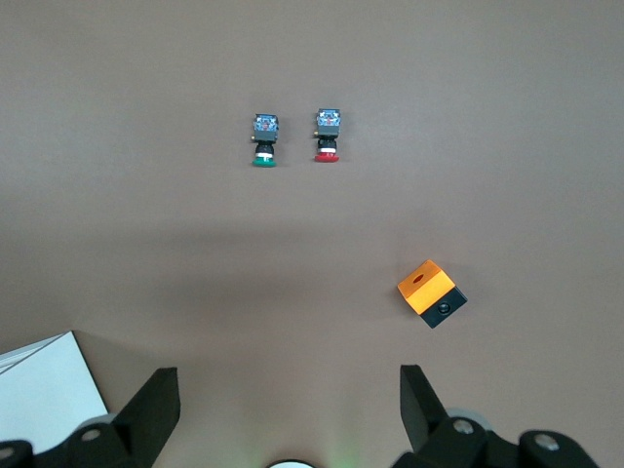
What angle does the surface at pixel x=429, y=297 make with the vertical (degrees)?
85

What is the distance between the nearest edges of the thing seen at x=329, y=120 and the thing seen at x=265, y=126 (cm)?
5.8

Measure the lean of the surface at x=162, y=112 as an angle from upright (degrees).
90

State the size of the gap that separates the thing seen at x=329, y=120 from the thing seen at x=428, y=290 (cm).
21.9

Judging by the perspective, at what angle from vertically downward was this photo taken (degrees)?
10

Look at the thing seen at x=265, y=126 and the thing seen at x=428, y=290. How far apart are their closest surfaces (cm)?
28.0

